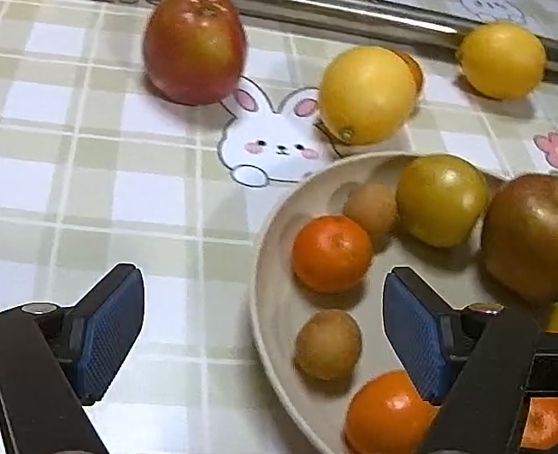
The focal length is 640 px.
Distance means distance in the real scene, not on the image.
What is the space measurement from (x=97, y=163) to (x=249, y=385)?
13.7cm

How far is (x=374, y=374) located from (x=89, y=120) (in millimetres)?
197

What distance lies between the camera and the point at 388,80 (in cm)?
33.8

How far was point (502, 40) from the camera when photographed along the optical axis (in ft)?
1.338

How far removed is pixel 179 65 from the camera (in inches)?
12.90

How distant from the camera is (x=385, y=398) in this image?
0.230 m

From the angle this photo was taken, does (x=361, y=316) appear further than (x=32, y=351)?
Yes

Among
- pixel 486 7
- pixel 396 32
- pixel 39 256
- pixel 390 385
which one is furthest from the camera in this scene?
pixel 486 7

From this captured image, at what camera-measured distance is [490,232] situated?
0.298 meters

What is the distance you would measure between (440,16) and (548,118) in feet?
0.366

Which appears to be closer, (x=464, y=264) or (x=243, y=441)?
(x=243, y=441)

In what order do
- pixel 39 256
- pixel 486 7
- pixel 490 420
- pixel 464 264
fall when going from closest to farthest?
1. pixel 490 420
2. pixel 39 256
3. pixel 464 264
4. pixel 486 7

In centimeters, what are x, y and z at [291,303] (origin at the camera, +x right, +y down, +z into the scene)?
(0.6, 3.4, 28.1)

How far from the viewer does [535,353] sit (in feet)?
0.301

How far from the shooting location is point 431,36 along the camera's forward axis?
0.446 m

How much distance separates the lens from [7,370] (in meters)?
0.084

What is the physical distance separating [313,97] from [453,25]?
139mm

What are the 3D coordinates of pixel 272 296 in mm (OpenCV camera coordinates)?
(-3, 30, 272)

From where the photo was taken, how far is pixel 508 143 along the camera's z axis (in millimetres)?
411

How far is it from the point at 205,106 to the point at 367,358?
17.4 centimetres

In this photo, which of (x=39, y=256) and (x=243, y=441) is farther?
(x=39, y=256)

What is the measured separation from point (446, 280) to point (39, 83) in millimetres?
245

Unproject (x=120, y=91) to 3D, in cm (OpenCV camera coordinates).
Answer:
(-9.1, -7.6, 35.3)
